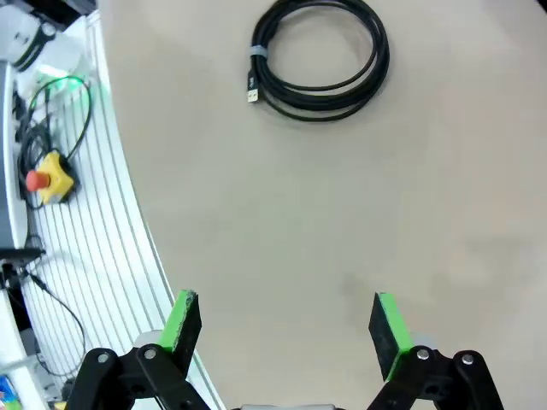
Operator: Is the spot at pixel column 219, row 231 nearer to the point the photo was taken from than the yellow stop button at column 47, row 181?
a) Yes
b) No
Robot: a)
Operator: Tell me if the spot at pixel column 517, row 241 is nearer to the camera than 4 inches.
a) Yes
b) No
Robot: b)
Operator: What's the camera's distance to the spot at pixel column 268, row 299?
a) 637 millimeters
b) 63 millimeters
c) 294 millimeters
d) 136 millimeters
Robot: c)
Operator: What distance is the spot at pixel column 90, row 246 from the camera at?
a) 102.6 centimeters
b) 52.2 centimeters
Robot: b)
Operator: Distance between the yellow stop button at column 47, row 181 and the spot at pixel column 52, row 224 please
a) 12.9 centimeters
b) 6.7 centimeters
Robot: a)
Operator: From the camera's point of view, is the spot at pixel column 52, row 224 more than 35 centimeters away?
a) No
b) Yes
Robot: b)
